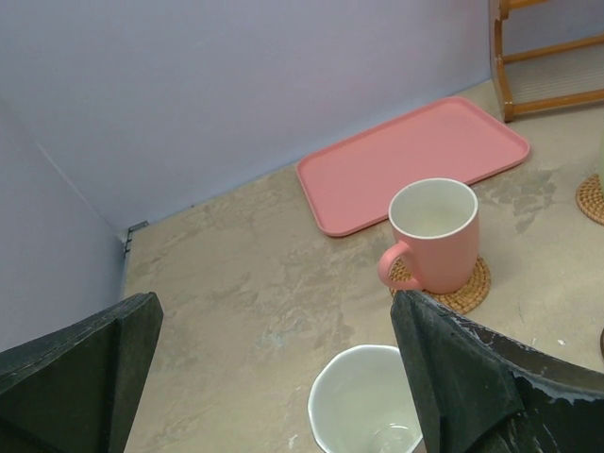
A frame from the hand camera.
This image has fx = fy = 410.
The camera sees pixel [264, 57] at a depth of 65.0 centimetres.
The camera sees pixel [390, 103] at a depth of 74.5 centimetres.
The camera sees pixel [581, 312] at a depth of 37.6 centimetres.
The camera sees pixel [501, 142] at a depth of 58.0 centimetres.
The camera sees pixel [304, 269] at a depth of 53.2 centimetres.
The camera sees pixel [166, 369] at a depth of 48.8 centimetres.
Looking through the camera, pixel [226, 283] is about 56.1 centimetres away.
